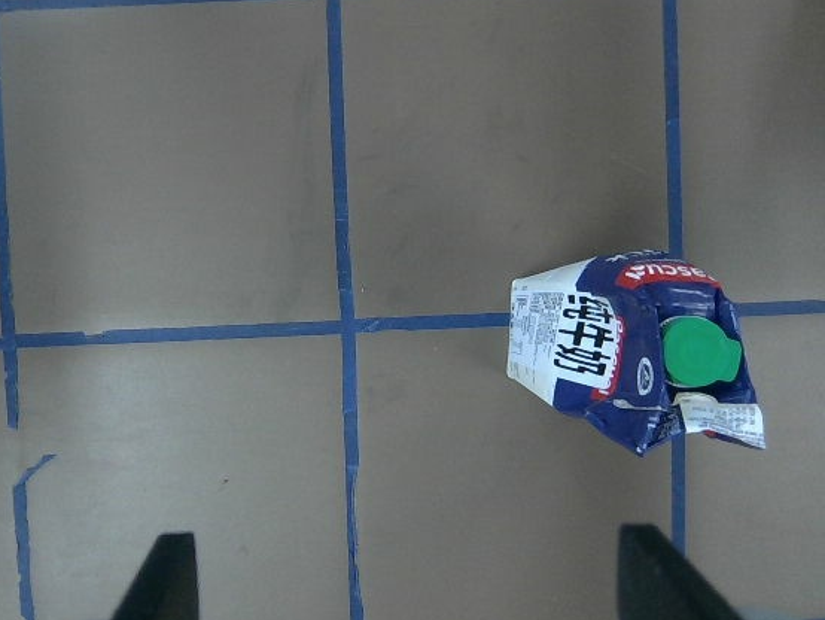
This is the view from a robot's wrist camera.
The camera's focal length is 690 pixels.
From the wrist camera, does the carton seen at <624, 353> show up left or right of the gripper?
Right.
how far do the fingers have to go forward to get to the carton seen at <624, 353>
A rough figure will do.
0.18 metres.
